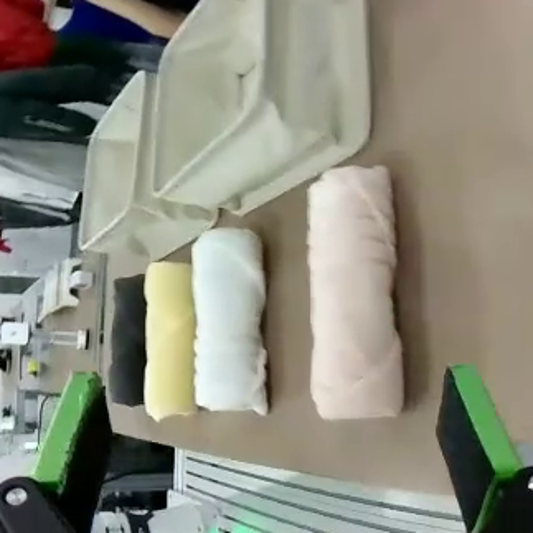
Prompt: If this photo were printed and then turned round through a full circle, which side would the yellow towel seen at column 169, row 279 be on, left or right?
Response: Left.

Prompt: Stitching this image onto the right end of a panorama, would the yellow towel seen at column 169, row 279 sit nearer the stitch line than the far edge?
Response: Yes.

